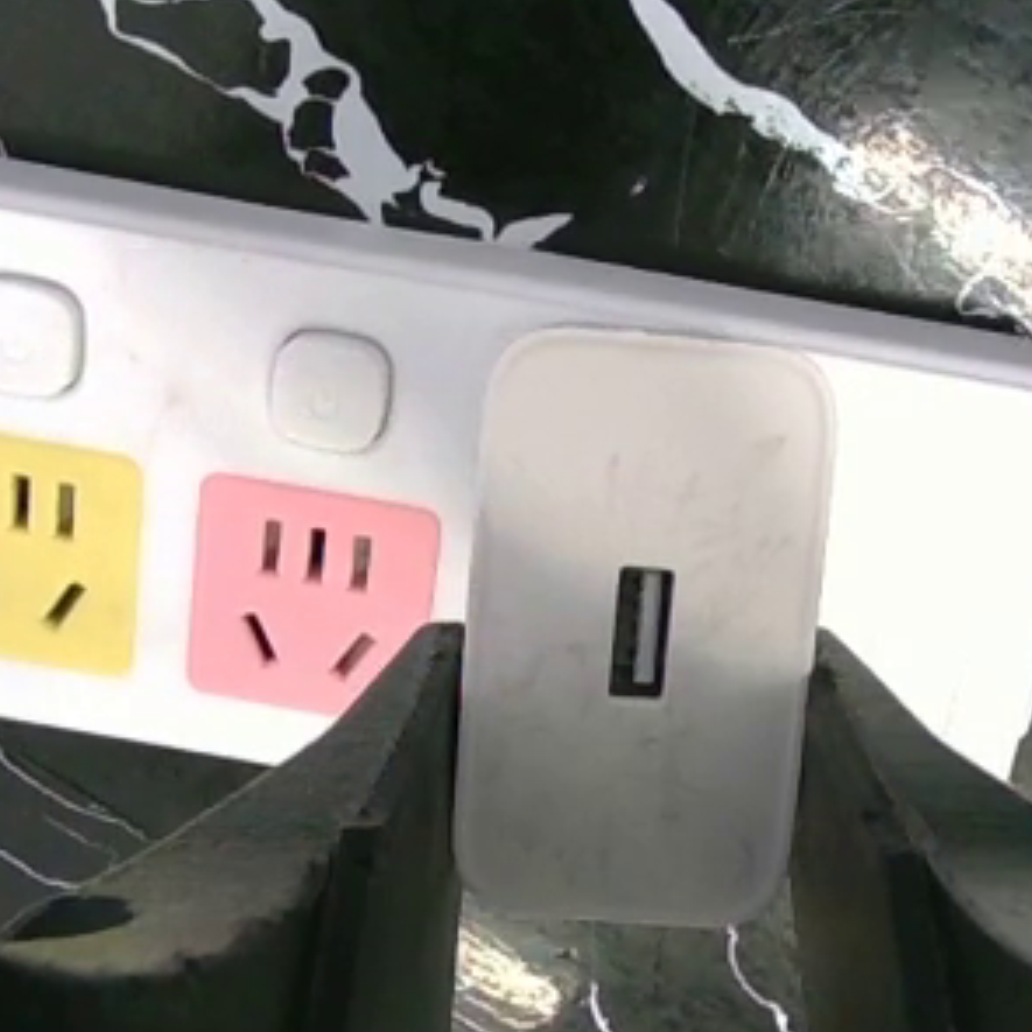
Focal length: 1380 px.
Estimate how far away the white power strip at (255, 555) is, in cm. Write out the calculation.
Physical span ≈ 7.7 cm
Endpoints: (221, 752), (316, 218)
Span in the image = √((316 − 221)² + (752 − 218)²) = 542 px
Depth = focal length × physical span / span in the image = 1380 × 7.7 / 542 = 19.6 cm
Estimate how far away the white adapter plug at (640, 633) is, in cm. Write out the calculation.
Physical span ≈ 5.5 cm
Endpoints: (615, 918), (667, 336)
Span in the image = √((667 − 615)² + (918 − 336)²) = 584 px
Depth = focal length × physical span / span in the image = 1380 × 5.5 / 584 = 13.0 cm
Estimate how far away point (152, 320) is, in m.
0.18
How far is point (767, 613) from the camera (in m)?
0.12
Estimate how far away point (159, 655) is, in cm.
19.3
